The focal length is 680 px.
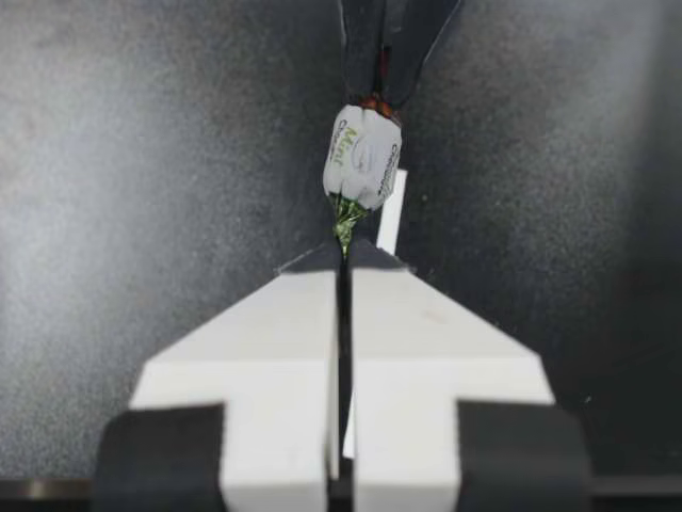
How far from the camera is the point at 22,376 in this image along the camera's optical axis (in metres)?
0.334

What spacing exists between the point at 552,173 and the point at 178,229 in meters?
0.198

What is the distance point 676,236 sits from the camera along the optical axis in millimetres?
358

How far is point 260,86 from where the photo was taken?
0.357m

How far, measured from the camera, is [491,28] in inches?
14.47

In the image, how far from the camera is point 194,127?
35.3 cm

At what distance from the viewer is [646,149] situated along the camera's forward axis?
36.3 centimetres

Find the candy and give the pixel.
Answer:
[362, 157]

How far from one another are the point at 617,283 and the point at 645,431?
7.6 centimetres

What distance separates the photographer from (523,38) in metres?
0.368

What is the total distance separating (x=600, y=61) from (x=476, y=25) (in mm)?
70

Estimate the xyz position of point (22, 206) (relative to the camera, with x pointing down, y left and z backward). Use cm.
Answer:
(-3.0, 16.0, -34.4)

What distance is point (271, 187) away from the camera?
1.153 feet

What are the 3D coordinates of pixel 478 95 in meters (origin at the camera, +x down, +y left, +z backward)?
(-0.091, -0.075, -0.362)

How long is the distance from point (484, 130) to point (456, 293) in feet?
0.290
